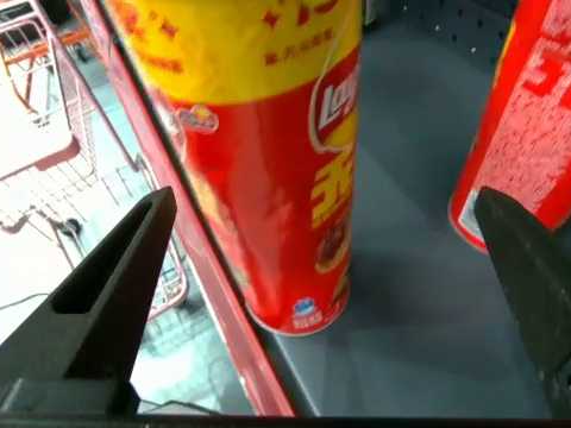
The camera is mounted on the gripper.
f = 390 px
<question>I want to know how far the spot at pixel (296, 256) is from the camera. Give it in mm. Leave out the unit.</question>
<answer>161</answer>
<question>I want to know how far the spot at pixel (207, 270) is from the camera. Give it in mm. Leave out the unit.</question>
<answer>281</answer>
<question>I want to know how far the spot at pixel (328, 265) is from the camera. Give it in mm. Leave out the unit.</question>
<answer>183</answer>
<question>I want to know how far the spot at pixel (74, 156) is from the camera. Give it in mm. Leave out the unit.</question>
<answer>699</answer>
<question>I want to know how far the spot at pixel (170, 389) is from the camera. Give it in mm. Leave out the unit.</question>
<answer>1129</answer>
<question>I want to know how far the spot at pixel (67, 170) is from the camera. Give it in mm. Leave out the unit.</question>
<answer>754</answer>
